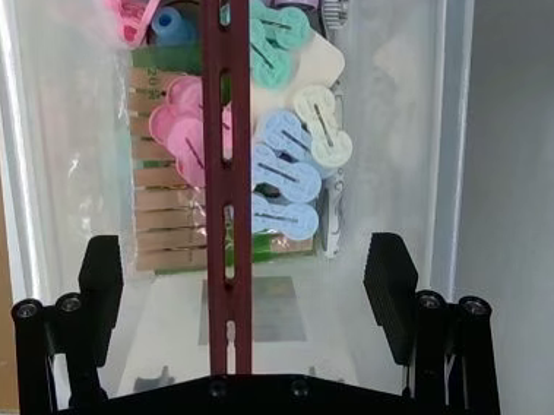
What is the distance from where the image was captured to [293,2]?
1.166 feet

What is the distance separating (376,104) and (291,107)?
60 mm

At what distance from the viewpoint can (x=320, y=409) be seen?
0.391 feet

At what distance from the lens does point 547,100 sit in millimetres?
434

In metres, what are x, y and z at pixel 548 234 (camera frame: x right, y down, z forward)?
(0.212, 0.021, 0.478)

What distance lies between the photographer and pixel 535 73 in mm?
425

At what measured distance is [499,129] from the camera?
0.438 meters

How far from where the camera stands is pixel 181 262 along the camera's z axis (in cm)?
38.3

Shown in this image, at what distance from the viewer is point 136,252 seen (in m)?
0.379

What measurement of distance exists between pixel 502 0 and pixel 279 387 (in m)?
0.364

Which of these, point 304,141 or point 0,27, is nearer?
point 0,27

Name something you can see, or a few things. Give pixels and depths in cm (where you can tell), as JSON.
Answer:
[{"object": "rod", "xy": [222, 135]}, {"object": "basket", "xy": [18, 63], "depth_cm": 25.3}]

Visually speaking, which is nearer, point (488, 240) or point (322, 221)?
point (322, 221)

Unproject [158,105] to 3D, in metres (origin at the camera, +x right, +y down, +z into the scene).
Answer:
(-0.075, -0.064, 0.355)

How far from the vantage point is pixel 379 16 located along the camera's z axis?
37.6cm

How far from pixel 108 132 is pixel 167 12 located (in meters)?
0.088

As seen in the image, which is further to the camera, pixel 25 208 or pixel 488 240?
pixel 488 240

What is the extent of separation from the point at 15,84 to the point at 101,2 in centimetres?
11.8
